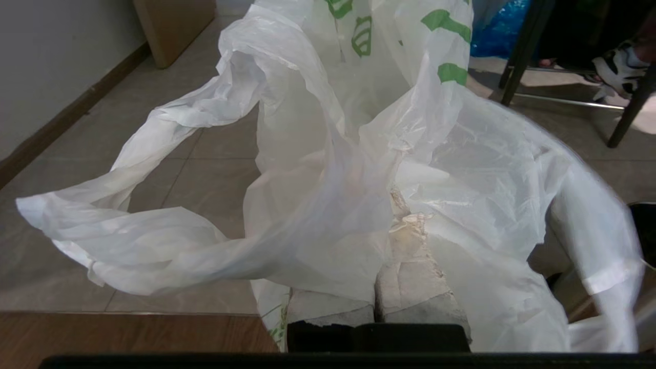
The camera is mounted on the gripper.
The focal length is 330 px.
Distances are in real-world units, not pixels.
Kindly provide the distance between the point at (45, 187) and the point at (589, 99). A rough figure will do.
2.3 metres

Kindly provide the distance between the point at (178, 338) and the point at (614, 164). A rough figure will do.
1.5 metres

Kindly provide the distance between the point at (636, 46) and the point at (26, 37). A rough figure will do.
2.2 metres

